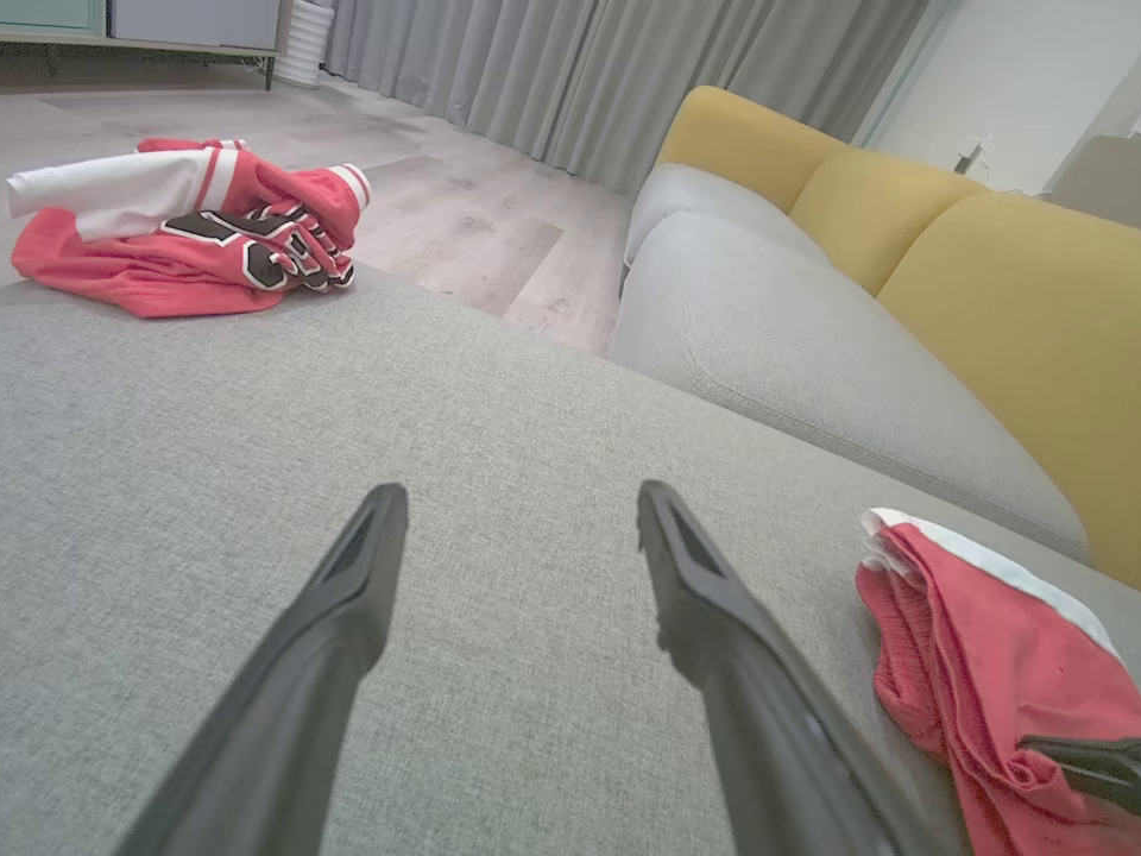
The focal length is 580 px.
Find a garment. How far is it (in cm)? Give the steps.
Location: (178, 230)
Edge pixels: (188, 142), (188, 314)
Apparent span = 314 - 142 = 172 px
Real span ≈ 9.9 cm
Depth = focal length * real span / apparent span = 580 * 9.9 / 172 = 33.4 cm
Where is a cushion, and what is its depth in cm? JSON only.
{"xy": [749, 325], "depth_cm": 74.4}
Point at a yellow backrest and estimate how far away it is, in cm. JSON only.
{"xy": [1103, 328], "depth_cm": 80.0}
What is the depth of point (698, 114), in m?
2.454
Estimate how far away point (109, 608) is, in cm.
18.2
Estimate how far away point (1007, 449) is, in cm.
72.4
